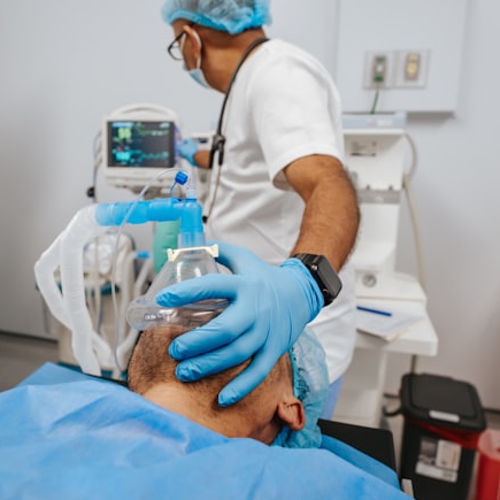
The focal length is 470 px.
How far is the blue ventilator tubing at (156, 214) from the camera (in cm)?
66.3
